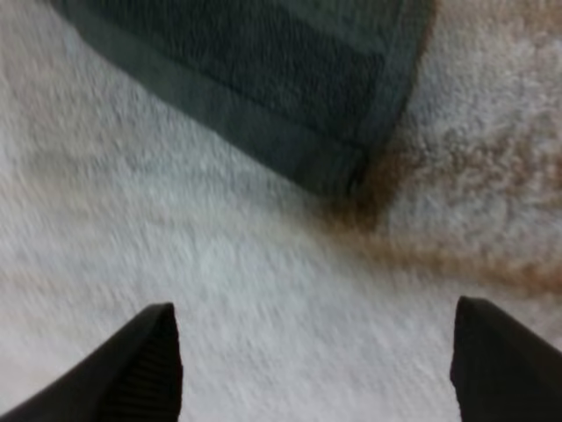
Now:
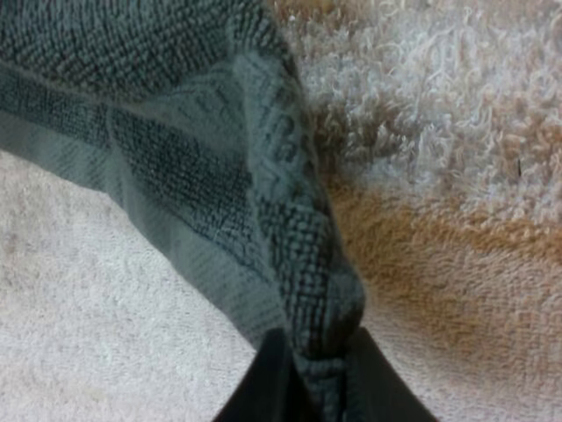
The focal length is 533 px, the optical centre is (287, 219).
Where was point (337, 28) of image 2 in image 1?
[519, 42]
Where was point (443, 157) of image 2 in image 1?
out of view
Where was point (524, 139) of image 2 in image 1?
out of view
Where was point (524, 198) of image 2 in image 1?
out of view
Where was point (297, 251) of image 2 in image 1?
moved
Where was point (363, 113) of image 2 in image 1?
[555, 147]
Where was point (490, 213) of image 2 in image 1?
out of view
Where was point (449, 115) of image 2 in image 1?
out of view
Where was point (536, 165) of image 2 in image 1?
out of view
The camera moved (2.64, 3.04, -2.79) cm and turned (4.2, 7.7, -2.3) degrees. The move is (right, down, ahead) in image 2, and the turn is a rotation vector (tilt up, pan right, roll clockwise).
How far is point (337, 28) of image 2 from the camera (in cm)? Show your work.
Same point in image 1: (519, 42)
Lens distortion: small
Without the rotation = (519, 42) rotated by (-4.2, -7.7, 2.3) degrees = (440, 99)
Shift in x = 440 − 337 = 103 px
Pixels from centre = 440 − 287 = 153 px
Depth = (focal length × move right − pixels from centre × move ahead) / shift = (533 × 2.64 − 153 × (-2.79)) / 103 = (1407.12 − (-426.87)) / 103 = 1833.99 / 103 = 17.8 cm
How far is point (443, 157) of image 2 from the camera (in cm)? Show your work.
Same point in image 1: out of view, so can't triangulate
Depth ≈ 17.7 cm
